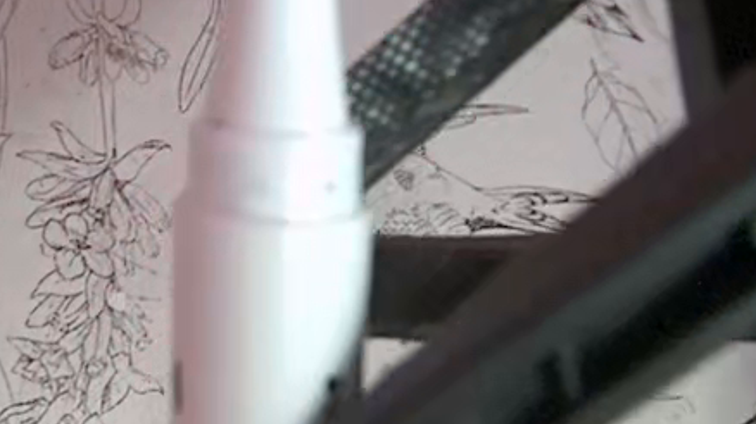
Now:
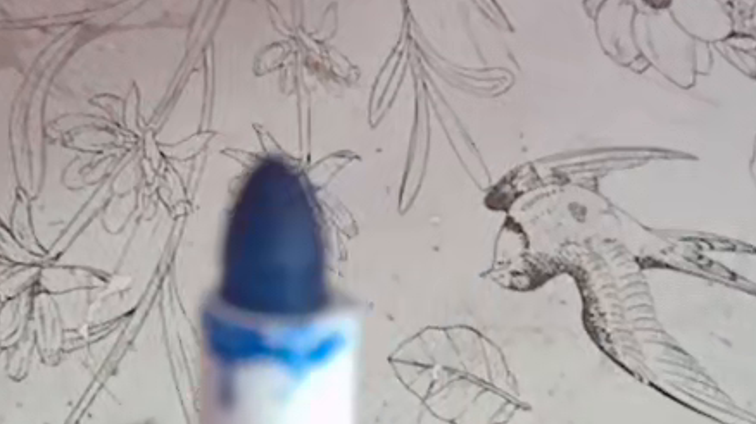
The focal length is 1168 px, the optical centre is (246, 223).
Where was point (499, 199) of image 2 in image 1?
hidden
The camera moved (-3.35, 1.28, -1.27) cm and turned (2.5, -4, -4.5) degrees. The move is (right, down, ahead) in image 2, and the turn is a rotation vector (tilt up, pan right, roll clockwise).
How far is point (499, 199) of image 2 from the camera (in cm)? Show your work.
Same point in image 1: hidden, so can't triangulate
Depth by eye ≈ 39.4 cm
